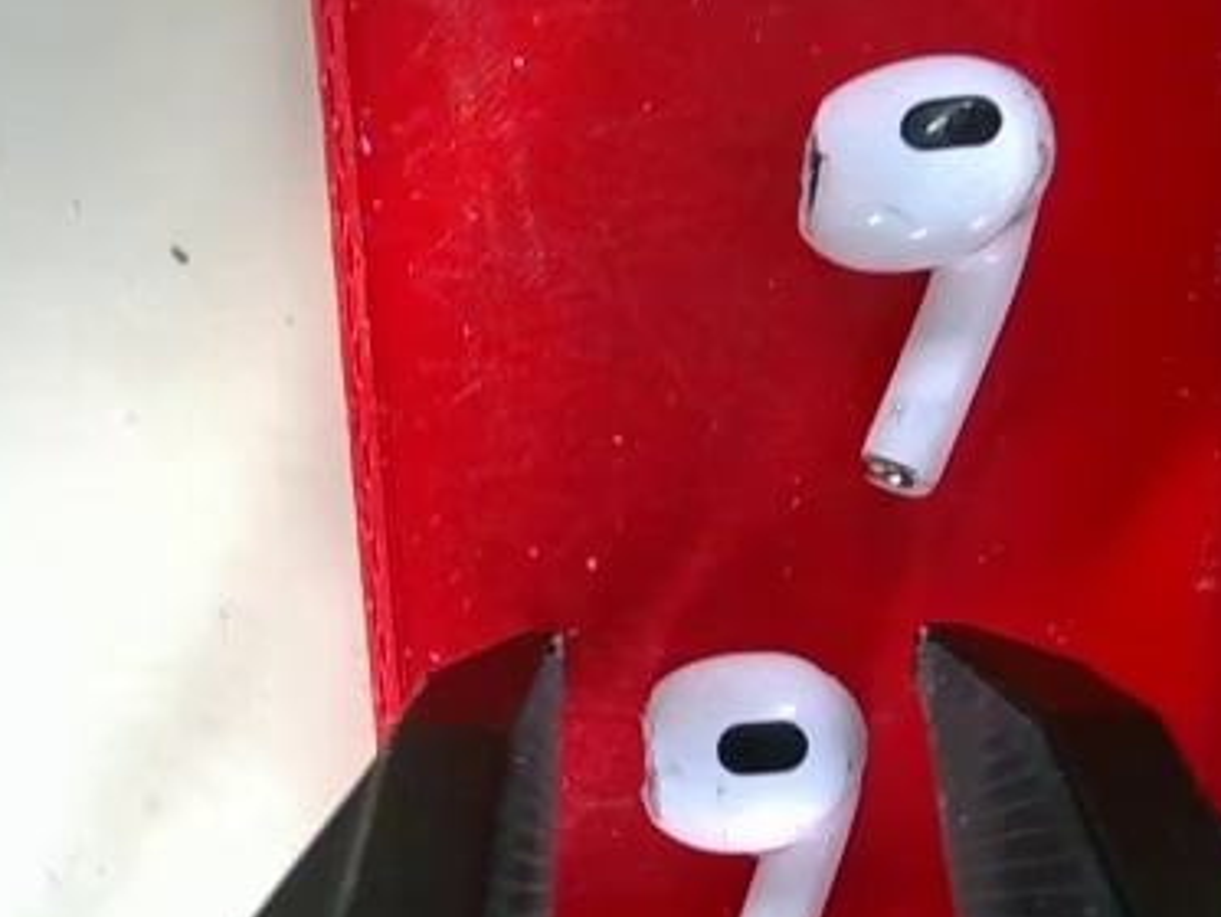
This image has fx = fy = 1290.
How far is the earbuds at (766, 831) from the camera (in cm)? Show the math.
Physical size ≈ 1.7 cm
Endpoints: (662, 831), (849, 831)
Apparent size = 849 - 662 = 187 px
Distance = focal length · physical size / apparent size = 1290 · 1.7 / 187 = 11.7 cm
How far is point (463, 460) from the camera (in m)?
0.115
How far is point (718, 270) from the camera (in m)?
0.114
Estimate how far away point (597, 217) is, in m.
0.112
